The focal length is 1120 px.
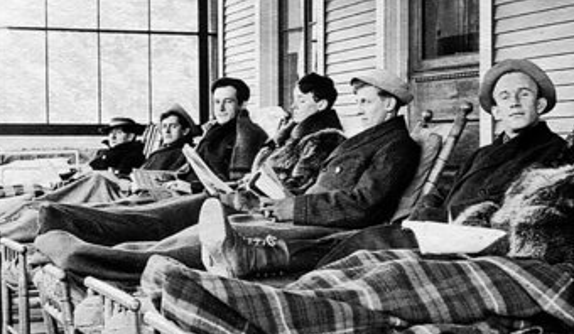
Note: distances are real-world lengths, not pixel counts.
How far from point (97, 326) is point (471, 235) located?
1435 mm

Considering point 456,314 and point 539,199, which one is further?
point 539,199

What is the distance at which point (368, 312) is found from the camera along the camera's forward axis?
2800mm

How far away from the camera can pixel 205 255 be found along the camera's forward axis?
3915 mm

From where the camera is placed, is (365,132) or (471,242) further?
(365,132)

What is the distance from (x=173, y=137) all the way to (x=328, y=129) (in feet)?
7.16

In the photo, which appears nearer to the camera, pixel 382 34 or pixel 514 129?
pixel 514 129

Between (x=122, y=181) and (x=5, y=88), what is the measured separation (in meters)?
4.73

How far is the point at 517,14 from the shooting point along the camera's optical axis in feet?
17.3

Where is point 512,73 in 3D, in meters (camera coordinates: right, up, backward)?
(0.88, 0.37, -4.35)

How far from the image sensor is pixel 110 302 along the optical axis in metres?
3.47

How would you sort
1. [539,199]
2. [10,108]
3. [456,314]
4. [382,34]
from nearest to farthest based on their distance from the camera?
[456,314]
[539,199]
[382,34]
[10,108]

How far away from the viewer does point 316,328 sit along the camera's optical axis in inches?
106

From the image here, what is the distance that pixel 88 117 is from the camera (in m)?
11.8

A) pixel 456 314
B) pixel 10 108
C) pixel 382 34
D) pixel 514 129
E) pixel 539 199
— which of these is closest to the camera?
pixel 456 314

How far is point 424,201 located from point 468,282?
1616mm

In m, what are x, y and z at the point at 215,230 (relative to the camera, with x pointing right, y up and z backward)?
(-0.23, -0.20, -3.52)

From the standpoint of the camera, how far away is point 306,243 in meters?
4.34

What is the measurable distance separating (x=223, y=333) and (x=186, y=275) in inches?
6.2

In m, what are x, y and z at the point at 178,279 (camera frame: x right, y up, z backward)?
(-0.25, -0.26, -2.57)

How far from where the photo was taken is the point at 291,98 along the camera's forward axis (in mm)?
8662

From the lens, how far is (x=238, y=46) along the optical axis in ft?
31.2

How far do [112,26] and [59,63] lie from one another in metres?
0.70
